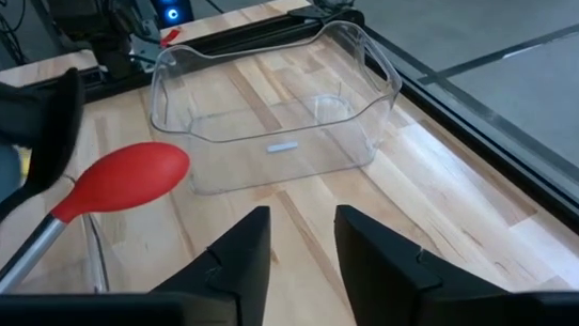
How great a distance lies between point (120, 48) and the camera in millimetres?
508

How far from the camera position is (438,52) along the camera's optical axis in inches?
86.44

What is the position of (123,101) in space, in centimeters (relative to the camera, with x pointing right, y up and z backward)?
(-25.7, 9.6, -52.8)

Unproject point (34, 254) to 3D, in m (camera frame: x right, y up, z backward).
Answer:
(-0.183, -0.066, -0.241)

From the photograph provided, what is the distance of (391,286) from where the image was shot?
2.80 inches

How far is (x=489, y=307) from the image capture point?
0.045m

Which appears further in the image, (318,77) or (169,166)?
(318,77)

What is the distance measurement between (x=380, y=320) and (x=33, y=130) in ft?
0.890

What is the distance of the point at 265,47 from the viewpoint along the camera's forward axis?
611 millimetres

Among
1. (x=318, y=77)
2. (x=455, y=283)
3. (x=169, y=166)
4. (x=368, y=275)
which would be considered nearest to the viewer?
(x=455, y=283)

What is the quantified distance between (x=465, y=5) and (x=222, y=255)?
3.110 meters

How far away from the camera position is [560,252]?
33.3 cm

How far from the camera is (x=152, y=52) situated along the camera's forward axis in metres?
0.564

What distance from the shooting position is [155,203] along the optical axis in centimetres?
39.1

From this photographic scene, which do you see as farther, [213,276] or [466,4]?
[466,4]

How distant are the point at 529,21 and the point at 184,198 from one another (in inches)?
112.27

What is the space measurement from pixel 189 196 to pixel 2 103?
202 mm

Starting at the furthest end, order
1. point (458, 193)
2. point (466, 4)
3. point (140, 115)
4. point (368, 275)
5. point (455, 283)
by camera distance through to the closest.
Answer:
point (466, 4) > point (140, 115) > point (458, 193) > point (368, 275) > point (455, 283)

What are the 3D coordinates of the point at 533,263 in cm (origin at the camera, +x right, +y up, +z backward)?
(22.6, -9.3, -32.7)

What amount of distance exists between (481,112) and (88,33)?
183.7 cm

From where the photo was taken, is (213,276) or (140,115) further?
(140,115)

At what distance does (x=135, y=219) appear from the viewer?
0.376m

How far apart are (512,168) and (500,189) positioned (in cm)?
2.8
